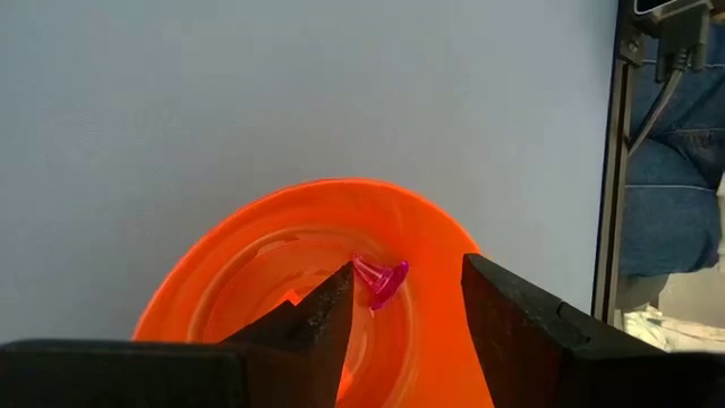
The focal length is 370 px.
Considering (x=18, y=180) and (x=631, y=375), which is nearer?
(x=631, y=375)

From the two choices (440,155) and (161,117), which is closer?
(161,117)

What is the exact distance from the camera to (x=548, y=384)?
63 mm

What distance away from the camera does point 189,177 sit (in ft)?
0.427

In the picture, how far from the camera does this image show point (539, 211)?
207 millimetres

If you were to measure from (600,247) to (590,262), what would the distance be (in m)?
0.012

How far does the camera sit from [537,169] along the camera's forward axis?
207mm

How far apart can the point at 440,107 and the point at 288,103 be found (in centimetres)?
7.5

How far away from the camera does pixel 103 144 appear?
0.119 meters

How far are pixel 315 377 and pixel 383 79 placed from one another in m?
0.138

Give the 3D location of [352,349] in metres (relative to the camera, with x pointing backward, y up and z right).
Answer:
(-0.152, -0.059, -0.005)

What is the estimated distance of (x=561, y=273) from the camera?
0.213 meters

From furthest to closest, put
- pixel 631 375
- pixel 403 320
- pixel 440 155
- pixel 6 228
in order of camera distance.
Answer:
pixel 440 155, pixel 403 320, pixel 6 228, pixel 631 375

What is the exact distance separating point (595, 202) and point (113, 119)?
0.255m

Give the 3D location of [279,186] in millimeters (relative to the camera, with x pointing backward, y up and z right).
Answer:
(-144, 8, -34)

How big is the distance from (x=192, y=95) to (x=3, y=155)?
57mm

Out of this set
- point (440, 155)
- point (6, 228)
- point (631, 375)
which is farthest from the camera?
point (440, 155)

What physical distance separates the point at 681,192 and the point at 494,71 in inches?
16.97

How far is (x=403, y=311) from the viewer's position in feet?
0.519

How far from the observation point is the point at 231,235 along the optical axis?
11.5 centimetres

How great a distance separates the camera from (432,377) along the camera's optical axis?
0.477 feet

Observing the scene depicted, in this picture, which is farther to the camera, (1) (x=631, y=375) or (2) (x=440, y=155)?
(2) (x=440, y=155)

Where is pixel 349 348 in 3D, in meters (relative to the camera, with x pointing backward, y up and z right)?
(-0.151, -0.058, -0.007)
